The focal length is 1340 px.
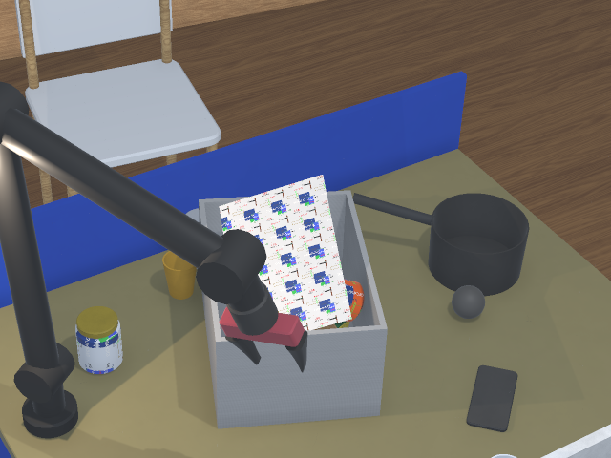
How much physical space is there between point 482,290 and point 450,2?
2485mm

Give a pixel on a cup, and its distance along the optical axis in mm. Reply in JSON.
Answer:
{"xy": [179, 276], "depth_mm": 2663}

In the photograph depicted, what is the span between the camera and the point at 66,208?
8.665 feet

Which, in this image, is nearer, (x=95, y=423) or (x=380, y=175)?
(x=95, y=423)

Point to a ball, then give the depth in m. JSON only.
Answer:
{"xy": [468, 301], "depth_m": 2.647}

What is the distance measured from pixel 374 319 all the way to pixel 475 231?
0.559 metres

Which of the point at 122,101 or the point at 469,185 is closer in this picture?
the point at 469,185

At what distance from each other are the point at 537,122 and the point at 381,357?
2.199 meters

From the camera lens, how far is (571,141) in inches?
170.57

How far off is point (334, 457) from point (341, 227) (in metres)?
0.506

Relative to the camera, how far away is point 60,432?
2411 mm

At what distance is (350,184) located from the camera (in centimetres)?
304.0

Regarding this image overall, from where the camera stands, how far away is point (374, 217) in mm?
2938

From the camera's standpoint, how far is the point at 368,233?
289.4 cm

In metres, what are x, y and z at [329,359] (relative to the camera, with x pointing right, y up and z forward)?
(0.043, -0.230, 2.370)

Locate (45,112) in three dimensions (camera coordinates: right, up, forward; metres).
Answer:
(-0.693, 0.311, 3.574)

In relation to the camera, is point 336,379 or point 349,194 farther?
point 349,194

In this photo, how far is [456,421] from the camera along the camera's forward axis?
2.475 meters

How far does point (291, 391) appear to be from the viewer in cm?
240.9
